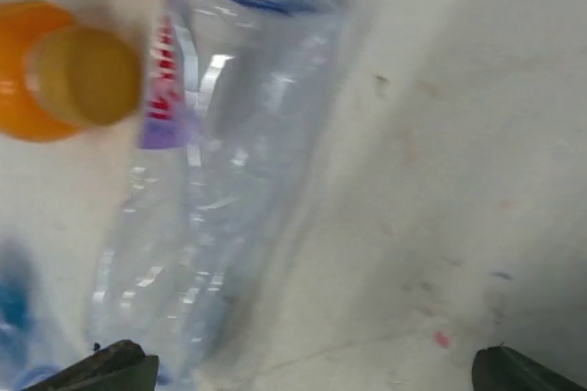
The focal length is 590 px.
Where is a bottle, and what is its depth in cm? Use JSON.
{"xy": [22, 73], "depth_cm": 24.2}
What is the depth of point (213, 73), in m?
0.210
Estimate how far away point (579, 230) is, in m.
0.134
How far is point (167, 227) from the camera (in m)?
0.246
